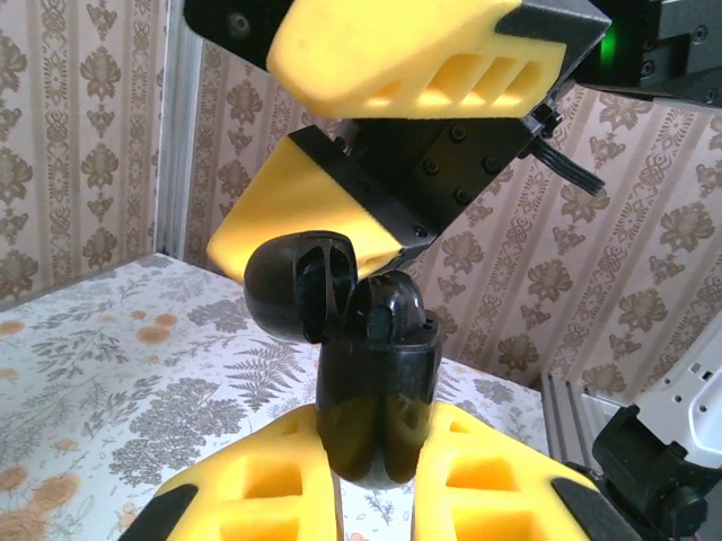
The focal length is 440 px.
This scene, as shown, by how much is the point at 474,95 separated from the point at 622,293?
0.682 m

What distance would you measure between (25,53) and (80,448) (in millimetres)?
463

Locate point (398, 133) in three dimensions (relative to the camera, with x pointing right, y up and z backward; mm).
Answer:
(12, 49, -156)

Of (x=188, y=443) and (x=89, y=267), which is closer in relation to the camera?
(x=188, y=443)

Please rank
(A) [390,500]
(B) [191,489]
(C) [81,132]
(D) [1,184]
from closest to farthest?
(B) [191,489], (A) [390,500], (D) [1,184], (C) [81,132]

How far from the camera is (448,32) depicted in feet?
0.225

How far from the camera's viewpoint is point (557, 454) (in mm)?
552

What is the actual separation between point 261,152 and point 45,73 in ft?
1.019

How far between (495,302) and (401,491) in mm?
370

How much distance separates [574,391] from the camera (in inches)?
27.55

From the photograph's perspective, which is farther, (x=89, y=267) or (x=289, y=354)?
(x=89, y=267)

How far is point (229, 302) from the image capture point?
2.323ft

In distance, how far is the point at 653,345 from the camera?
66.9 centimetres

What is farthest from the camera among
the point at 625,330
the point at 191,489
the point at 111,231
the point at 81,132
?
the point at 111,231

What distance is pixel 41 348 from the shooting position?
0.510 m

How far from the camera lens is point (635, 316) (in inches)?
26.12

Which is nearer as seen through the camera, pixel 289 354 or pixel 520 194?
pixel 289 354

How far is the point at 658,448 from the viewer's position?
1.212 feet

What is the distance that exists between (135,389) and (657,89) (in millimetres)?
529

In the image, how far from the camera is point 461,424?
0.080 meters

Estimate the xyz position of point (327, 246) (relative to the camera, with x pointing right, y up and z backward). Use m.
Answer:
(-0.007, 0.004, -0.078)

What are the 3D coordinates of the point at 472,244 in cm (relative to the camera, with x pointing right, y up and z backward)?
(17.1, 4.3, -70.1)

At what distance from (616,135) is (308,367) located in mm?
531
